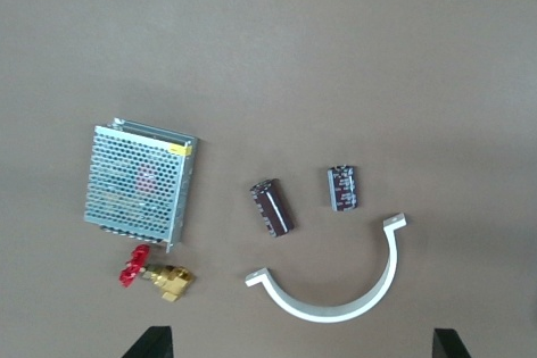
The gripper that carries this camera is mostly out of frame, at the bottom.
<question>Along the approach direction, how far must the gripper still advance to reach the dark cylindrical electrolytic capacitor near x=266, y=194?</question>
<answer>About 329 millimetres</answer>
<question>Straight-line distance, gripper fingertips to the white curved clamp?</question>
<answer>About 372 millimetres</answer>
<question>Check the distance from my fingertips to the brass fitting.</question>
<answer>About 395 millimetres</answer>
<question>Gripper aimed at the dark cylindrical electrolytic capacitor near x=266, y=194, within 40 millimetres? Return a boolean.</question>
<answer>False</answer>
